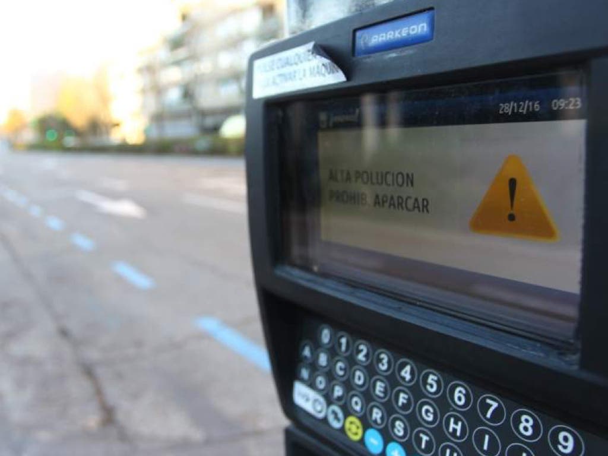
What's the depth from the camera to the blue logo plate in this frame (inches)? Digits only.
20.7

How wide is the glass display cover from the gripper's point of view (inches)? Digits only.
7.3

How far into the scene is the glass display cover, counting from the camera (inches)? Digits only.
21.2

